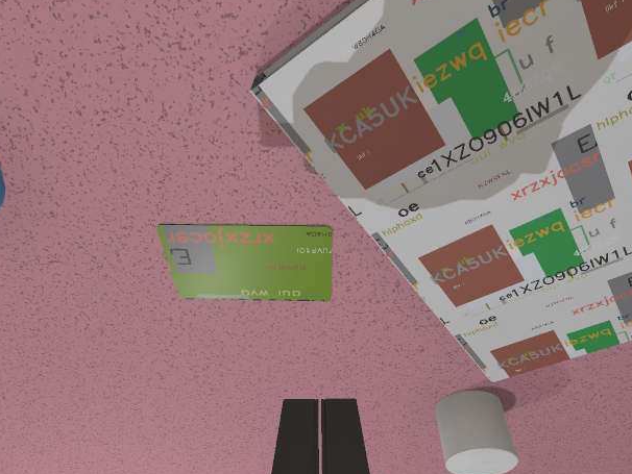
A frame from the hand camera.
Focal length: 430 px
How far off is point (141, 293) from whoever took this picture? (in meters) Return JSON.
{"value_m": 0.245}
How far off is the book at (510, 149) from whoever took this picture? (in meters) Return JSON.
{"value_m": 0.165}
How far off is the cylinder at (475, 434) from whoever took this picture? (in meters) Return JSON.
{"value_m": 0.277}
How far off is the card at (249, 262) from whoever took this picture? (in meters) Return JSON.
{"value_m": 0.225}
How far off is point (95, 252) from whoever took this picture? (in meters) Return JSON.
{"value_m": 0.226}
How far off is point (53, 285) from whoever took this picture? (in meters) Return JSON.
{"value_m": 0.243}
